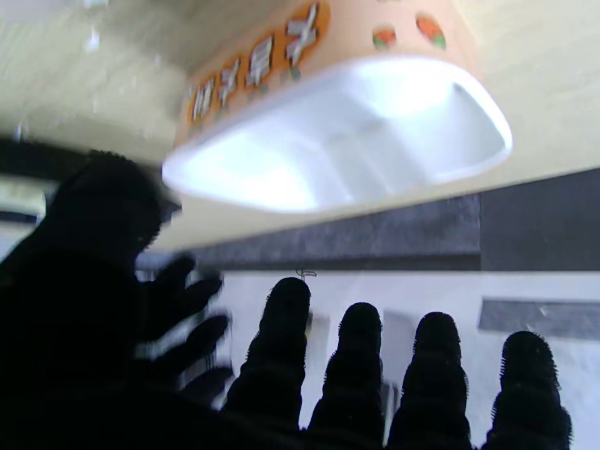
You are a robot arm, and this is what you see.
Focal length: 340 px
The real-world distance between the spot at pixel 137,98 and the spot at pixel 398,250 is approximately 13.0 in.
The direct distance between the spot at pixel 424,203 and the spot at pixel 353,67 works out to 13.4 in.
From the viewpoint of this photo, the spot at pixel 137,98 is 8.1 in away.
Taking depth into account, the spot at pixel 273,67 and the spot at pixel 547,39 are 5.4 in apart.
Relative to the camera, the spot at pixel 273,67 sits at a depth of 5.2 in.
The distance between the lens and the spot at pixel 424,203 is 16.6 in.
